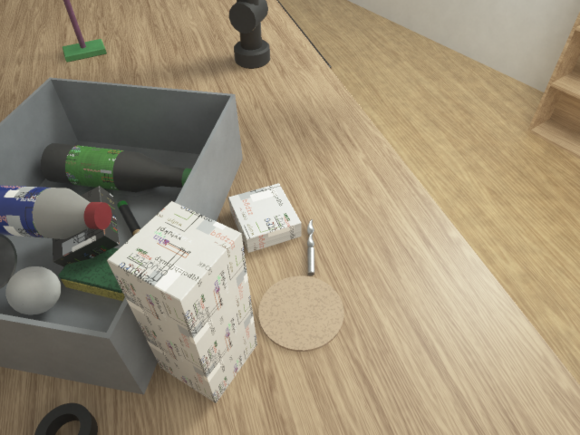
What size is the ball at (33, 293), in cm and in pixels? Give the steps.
True span ≈ 5.4 cm
Endpoints: (33, 266), (33, 314)
Apparent span = 314 − 266 = 48 px
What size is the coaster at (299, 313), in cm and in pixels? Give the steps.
True span ≈ 10.1 cm
Endpoints: (258, 313), (343, 313)
Apparent span = 343 − 258 = 85 px
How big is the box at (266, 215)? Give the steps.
True span ≈ 8.0 cm
Endpoints: (237, 225), (292, 208)
Apparent span = √((292 − 237)² + (225 − 208)²) = 58 px
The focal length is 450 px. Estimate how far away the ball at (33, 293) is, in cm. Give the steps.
Distance = focal length × true span / apparent span = 450 × 5.4 / 48 = 50.6 cm
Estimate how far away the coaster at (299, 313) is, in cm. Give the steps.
Distance = focal length × true span / apparent span = 450 × 10.1 / 85 = 53.5 cm
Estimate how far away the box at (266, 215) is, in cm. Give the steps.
Distance = focal length × true span / apparent span = 450 × 8.0 / 58 = 62.1 cm
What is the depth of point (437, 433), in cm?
44.6
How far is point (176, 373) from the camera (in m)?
0.478
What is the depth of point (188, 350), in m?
0.400
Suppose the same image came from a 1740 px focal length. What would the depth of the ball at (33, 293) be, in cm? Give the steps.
Distance = focal length × true span / apparent span = 1740 × 5.4 / 48 = 195.8 cm
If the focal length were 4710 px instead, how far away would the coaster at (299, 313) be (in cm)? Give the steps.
Distance = focal length × true span / apparent span = 4710 × 10.1 / 85 = 559.7 cm
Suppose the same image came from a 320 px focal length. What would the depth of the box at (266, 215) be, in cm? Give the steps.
Distance = focal length × true span / apparent span = 320 × 8.0 / 58 = 44.1 cm
